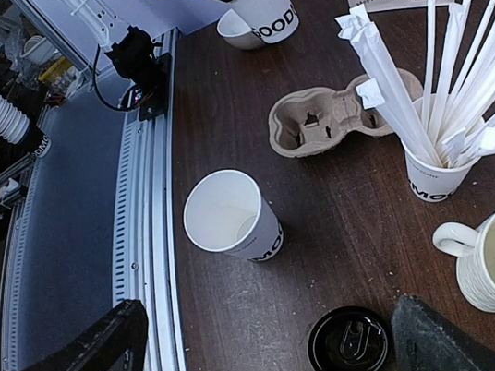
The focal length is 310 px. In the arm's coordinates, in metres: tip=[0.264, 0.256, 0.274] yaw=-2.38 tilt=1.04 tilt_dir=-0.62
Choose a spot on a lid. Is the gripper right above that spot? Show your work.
Lid: at (349, 345)
Spot straight below the gripper: (346, 330)
Error right in the image ~ 0.003 m
Error up in the image ~ -0.018 m
Image right, in the arm's axes = (cos(yaw), sin(yaw)) = (cos(-2.38), sin(-2.38)) = (-0.724, -0.690)
Image up, in the arm's axes = (-sin(yaw), cos(yaw)) = (0.690, -0.724)
Move = error right * image right + error up * image up = 0.003 * (-0.724, -0.690) + (-0.018) * (0.690, -0.724) = (-0.015, 0.011) m
New position = tip + move = (0.264, 0.256) + (-0.015, 0.011) = (0.249, 0.267) m
Length of the move = sqrt((-0.015)**2 + 0.011**2) = 0.019 m
Lined up (within 0.02 m)? 0.019 < 0.02, so yes
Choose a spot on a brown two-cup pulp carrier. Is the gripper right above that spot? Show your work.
Brown two-cup pulp carrier: at (310, 119)
Spot straight below the gripper: (346, 330)
Error right in the image ~ -0.015 m
Error up in the image ~ 0.286 m
Image right, in the arm's axes = (cos(yaw), sin(yaw)) = (cos(-2.38), sin(-2.38)) = (-0.724, -0.690)
Image up, in the arm's axes = (-sin(yaw), cos(yaw)) = (0.690, -0.724)
Move = error right * image right + error up * image up = -0.015 * (-0.724, -0.690) + 0.286 * (0.690, -0.724) = (0.208, -0.197) m
New position = tip + move = (0.264, 0.256) + (0.208, -0.197) = (0.472, 0.059) m
Length of the move = sqrt(0.208**2 + (-0.197)**2) = 0.286 m
Lined up (within 0.02 m)? 0.286 >= 0.02, so no
